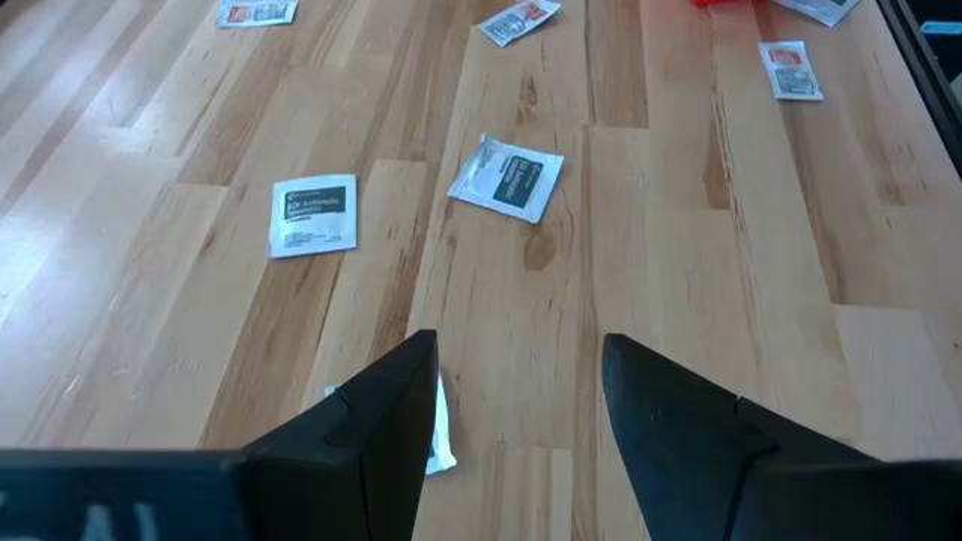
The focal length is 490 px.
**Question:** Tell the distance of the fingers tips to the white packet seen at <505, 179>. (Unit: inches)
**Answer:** About 8.2 in from the white packet seen at <505, 179>.

